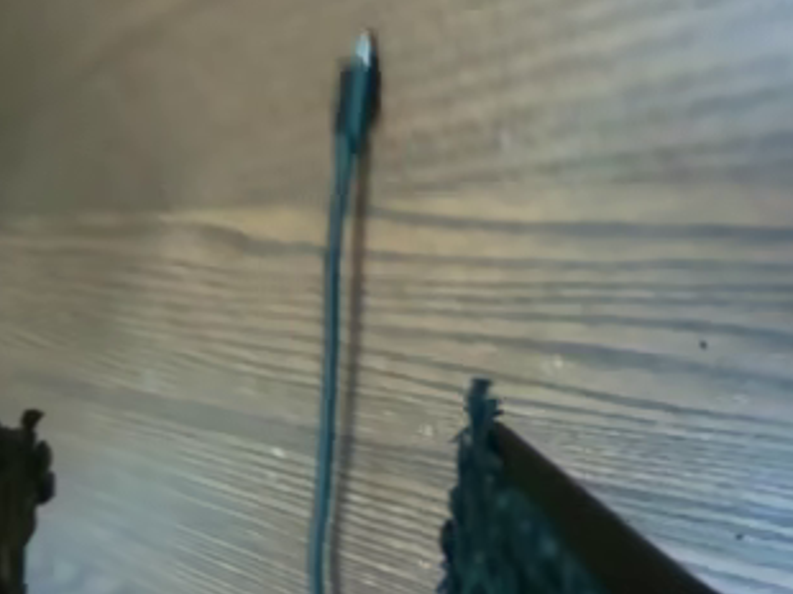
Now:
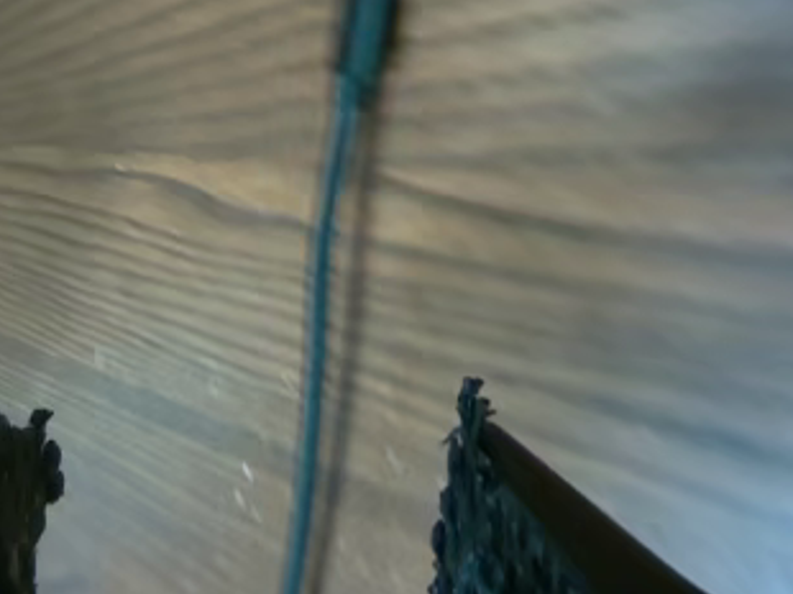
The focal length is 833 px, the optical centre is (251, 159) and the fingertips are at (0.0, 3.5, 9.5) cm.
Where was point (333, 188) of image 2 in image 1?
[340, 217]
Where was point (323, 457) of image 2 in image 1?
[338, 427]
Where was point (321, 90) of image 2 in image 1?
[328, 148]
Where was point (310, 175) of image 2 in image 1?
[321, 210]
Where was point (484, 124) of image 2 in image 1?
[436, 162]
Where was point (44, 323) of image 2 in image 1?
[98, 359]
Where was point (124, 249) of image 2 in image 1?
[170, 286]
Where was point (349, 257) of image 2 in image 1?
[349, 266]
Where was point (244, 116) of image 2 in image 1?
[270, 171]
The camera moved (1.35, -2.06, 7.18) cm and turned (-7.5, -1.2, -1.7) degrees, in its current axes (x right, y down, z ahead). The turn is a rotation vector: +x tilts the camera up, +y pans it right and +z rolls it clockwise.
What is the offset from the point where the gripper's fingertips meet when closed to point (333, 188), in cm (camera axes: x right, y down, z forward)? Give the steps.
Match in image 1: (340, 217)
Lens distortion: small
Corrected for the turn = (340, 217) rotated by (7.5, 1.2, 1.7) degrees = (357, 111)
Parallax in y = 111 - 188 = -77 px
Pixels from centre = 111 - 159 = -48 px
Depth = (focal length * move down - pixels from centre * move ahead) / parallax = (833 * (-2.06) - (-48) * 7.18) / (-77) = (-1715.98 - (-344.64)) / (-77) = -1371.34 / (-77) = 17.8 cm
Right of the camera = (x - centre x) * depth / focal length = (333 - 251) * 17.8 / 833 = 1.8 cm
Down from the camera = (y - centre y) * depth / focal length = (188 - 159) * 17.8 / 833 = 0.6 cm
Offset = (right, down, depth) - fingertips = (1.8, 0.6, 17.8) - (0.0, 3.5, 9.5) = (1.8, -2.9, 8.3) cm
Is that point where the fingertips would close? no
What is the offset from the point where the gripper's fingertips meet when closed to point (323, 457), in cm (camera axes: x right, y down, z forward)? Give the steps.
Match in image 1: (338, 427)
Lens distortion: small
Corrected for the turn = (338, 427) rotated by (7.5, 1.2, 1.7) degrees = (346, 314)
Parallax in y = 314 - 457 = -143 px
Pixels from centre = 314 - 159 = 155 px
Depth = (focal length * move down - pixels from centre * move ahead) / parallax = (833 * (-2.06) - 155 * 7.18) / (-143) = (-1715.98 - 1112.9) / (-143) = -2828.88 / (-143) = 19.8 cm
Right of the camera = (x - centre x) * depth / focal length = (323 - 251) * 19.8 / 833 = 1.7 cm
Down from the camera = (y - centre y) * depth / focal length = (457 - 159) * 19.8 / 833 = 7.1 cm
Offset = (right, down, depth) - fingertips = (1.7, 7.1, 19.8) - (0.0, 3.5, 9.5) = (1.7, 3.6, 10.3) cm
Is that point where the fingertips would close? no
